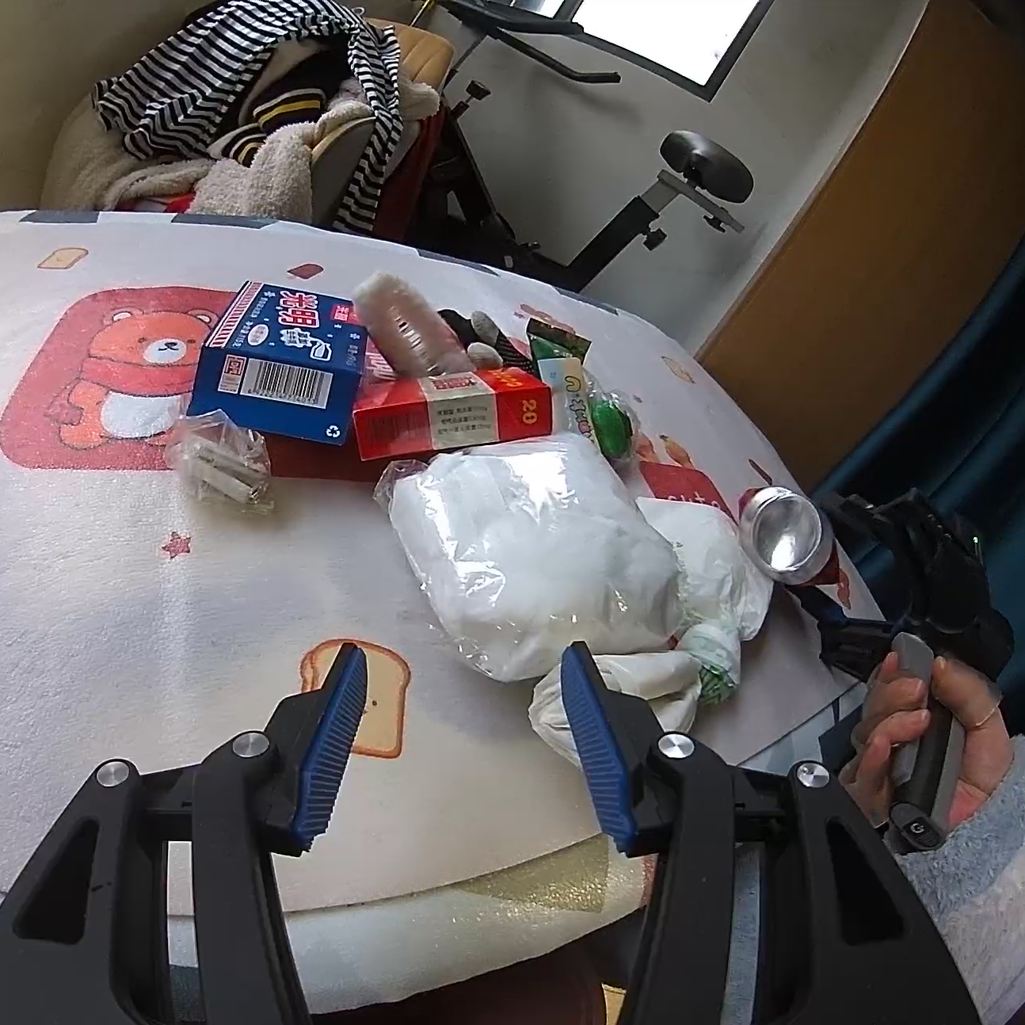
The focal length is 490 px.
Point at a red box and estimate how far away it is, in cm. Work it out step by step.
Location: (405, 416)
Edge pixels: (353, 421), (550, 397)
Size in pixels = √((550 - 353)² + (421 - 397)²) = 198 px
Physical size ≈ 8.9 cm
Distance from the camera = focal length · physical size / size in pixels = 490 · 8.9 / 198 = 22.0 cm
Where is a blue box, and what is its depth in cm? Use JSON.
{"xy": [281, 363], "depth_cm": 20.5}
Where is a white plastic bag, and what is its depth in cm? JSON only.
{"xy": [527, 545], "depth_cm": 16.4}
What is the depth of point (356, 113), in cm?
46.8
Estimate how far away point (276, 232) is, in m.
0.393
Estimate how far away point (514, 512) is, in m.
0.173
